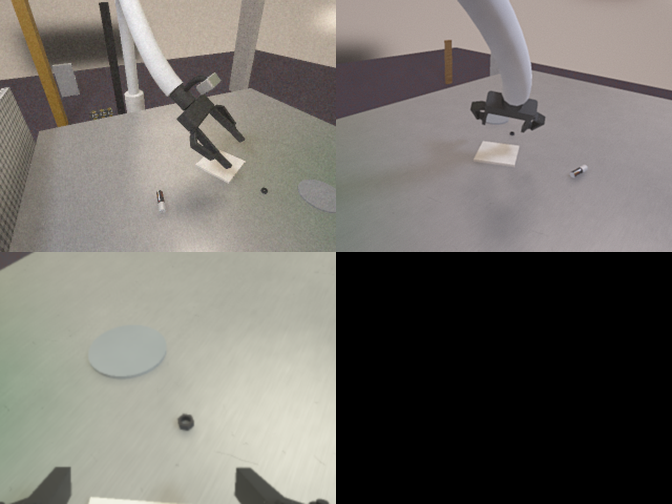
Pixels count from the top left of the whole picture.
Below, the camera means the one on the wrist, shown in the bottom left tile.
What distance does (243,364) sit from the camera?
31.1 centimetres

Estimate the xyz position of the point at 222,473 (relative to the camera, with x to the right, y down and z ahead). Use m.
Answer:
(0.042, 0.074, 0.226)

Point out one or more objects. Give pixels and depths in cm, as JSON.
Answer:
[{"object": "nut", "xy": [185, 425], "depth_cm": 25.1}]

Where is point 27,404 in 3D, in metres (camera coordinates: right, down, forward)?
(-0.141, 0.027, 0.286)

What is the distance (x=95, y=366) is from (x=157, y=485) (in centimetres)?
15.0

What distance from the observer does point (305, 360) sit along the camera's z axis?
30.9 centimetres

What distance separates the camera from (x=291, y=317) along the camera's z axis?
1.188ft

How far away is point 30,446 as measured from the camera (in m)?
0.251

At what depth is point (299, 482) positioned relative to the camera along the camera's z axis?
0.219 metres

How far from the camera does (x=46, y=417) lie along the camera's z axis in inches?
10.77

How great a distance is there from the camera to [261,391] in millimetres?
283

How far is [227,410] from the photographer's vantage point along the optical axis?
0.883ft
